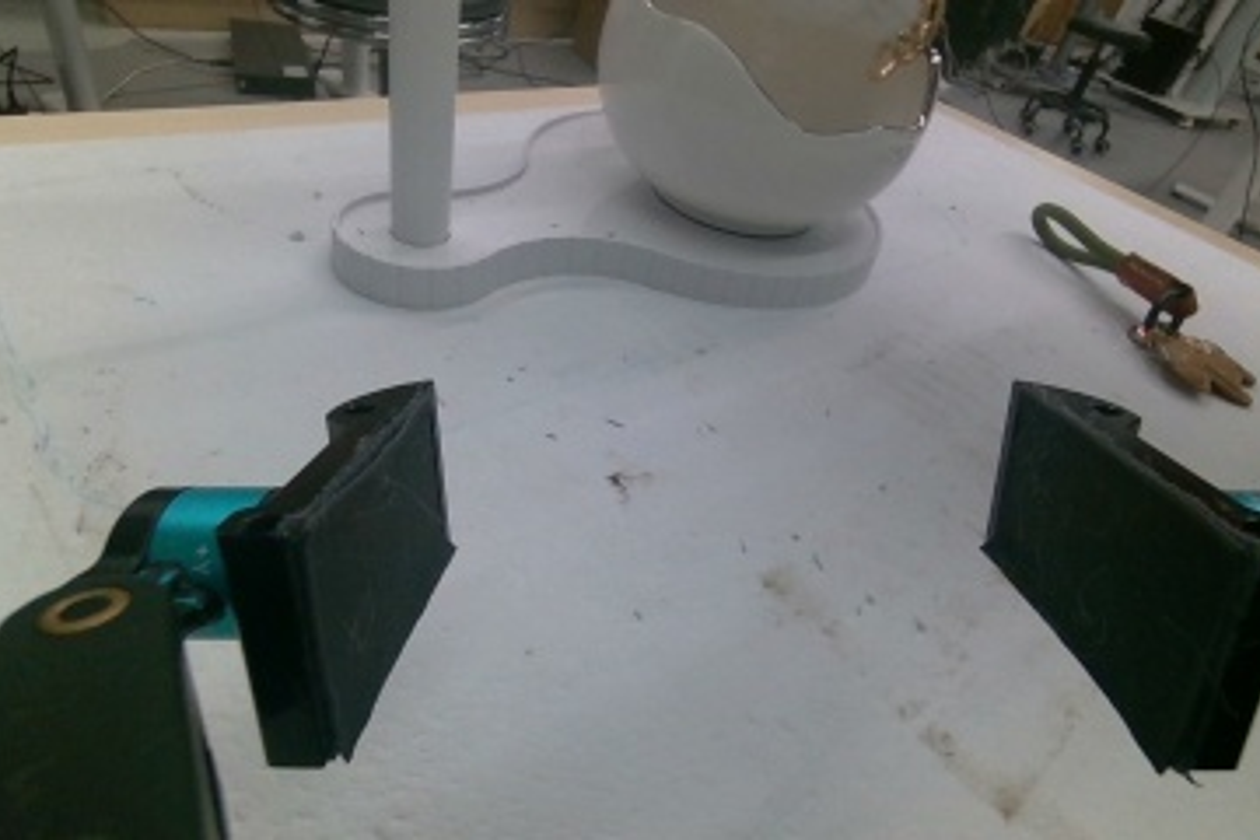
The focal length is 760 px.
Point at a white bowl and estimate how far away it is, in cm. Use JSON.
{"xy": [761, 173], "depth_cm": 27.8}
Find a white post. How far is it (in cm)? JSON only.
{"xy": [411, 141], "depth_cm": 24.3}
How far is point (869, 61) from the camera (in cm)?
29.7
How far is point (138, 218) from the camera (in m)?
0.26
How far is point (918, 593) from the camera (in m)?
0.21
